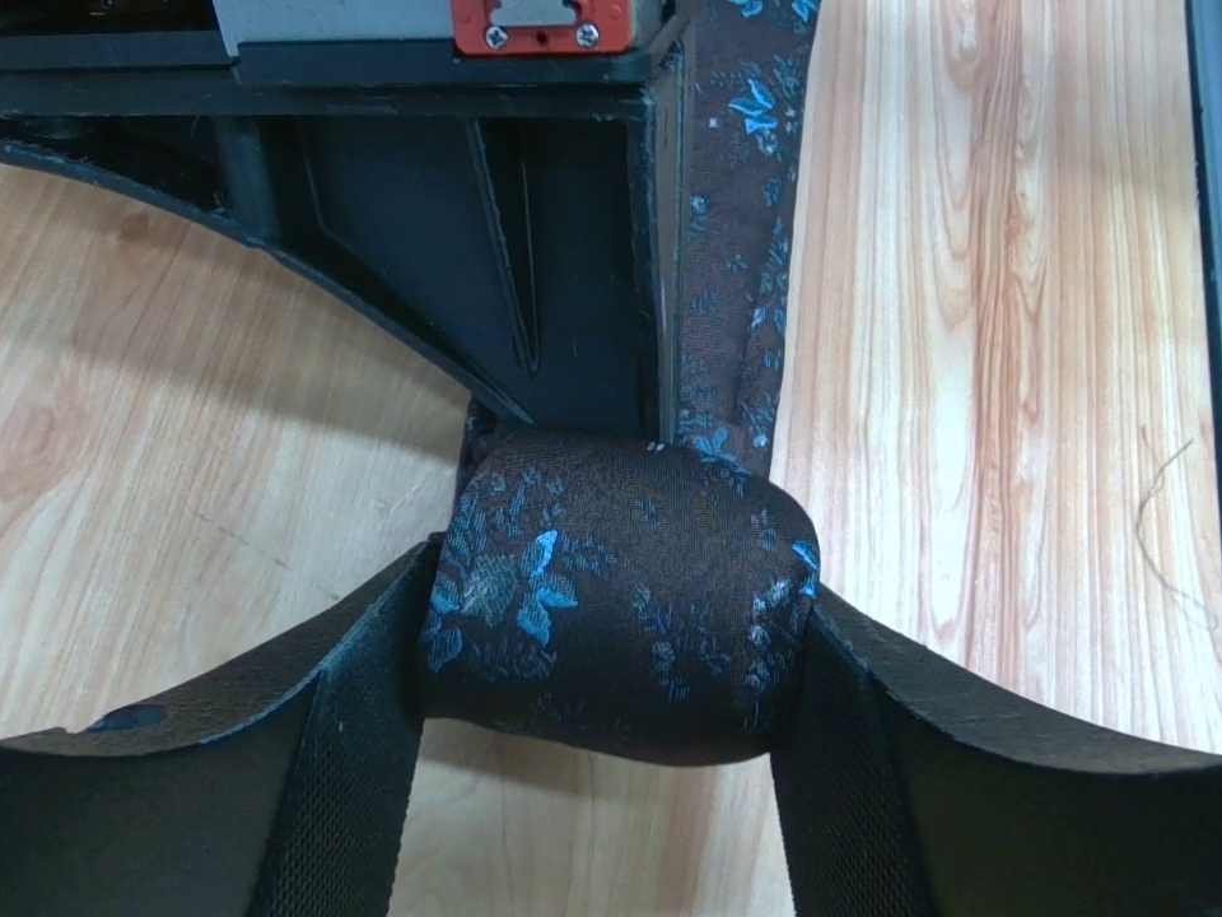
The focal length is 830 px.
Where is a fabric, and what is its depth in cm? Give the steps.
Position in the image: (630, 555)
Edge pixels: (590, 749), (655, 444)
Span in pixels = sqrt((655 - 590)^2 + (749 - 444)^2) = 312 px
Physical span: about 4.7 cm
Depth = focal length * physical span / span in pixels = 830 * 4.7 / 312 = 12.5 cm
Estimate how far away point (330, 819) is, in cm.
8.7
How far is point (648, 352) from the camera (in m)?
0.126
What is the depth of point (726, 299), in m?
0.156
